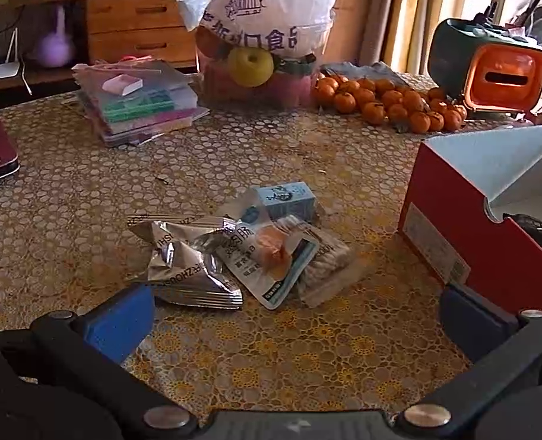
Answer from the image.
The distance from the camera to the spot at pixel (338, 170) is 54.0 centimetres.
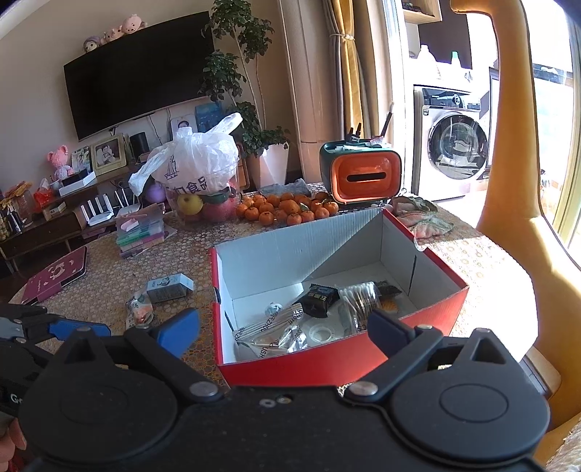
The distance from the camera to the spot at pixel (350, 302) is 34.3 centimetres.
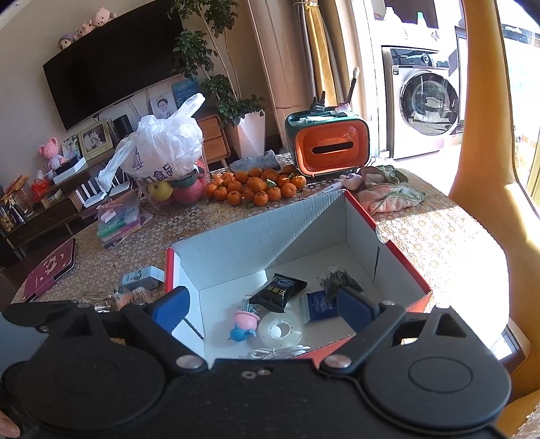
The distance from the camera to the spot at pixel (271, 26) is 116.9 centimetres.
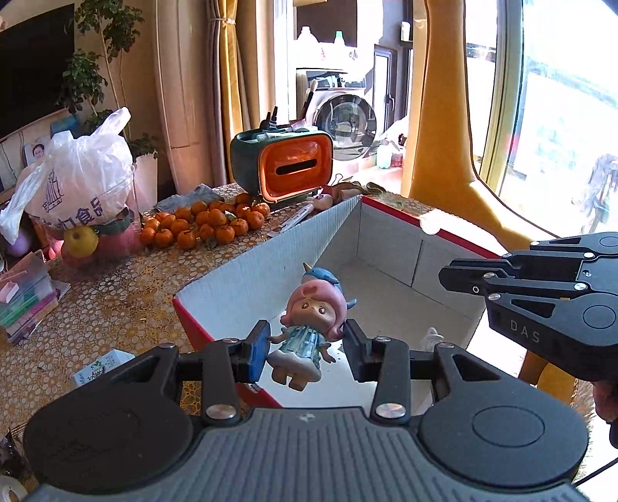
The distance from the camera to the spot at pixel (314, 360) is 12.8 centimetres.
